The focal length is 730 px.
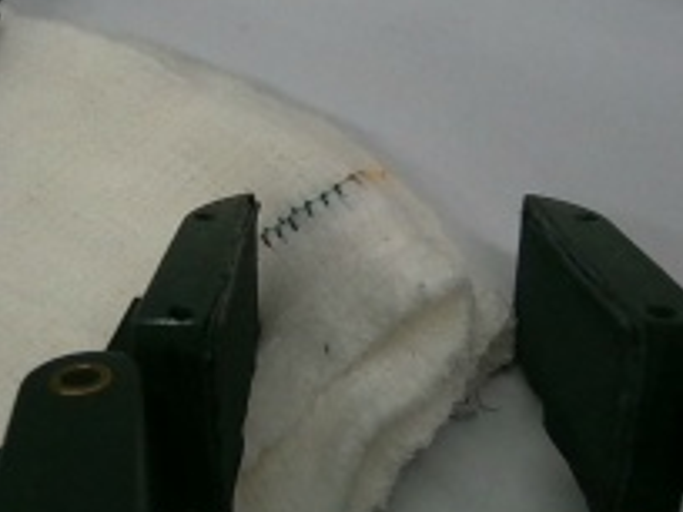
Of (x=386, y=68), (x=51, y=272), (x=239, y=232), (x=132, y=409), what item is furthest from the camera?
(x=386, y=68)

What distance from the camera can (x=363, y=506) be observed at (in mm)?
100

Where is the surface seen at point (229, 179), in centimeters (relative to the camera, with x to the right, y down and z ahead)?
(-1.6, -1.1, 10.0)

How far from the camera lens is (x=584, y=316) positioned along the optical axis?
7.6 cm

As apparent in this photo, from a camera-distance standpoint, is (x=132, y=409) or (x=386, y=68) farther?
(x=386, y=68)

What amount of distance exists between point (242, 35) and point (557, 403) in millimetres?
100

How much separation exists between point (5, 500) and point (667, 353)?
0.185ft

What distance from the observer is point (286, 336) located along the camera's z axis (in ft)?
0.324

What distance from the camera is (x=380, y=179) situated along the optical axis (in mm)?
108

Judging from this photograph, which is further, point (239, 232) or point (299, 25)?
point (299, 25)

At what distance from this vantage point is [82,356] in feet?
0.221

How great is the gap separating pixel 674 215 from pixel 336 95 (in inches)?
2.48

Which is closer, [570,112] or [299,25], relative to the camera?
[570,112]

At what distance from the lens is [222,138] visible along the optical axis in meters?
0.113

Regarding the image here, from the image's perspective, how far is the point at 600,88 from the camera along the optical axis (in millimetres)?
128

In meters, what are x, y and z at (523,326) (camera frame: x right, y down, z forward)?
(0.024, 0.009, 0.098)

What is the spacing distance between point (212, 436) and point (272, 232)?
1.30 inches

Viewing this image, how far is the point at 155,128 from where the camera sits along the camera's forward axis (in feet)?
0.389

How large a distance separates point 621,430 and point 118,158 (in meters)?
0.085

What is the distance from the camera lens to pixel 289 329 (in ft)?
0.324

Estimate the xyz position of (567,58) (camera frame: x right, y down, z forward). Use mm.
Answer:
(42, -36, 132)

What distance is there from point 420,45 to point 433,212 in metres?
0.038

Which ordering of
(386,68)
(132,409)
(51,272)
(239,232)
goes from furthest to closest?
(386,68) → (51,272) → (239,232) → (132,409)
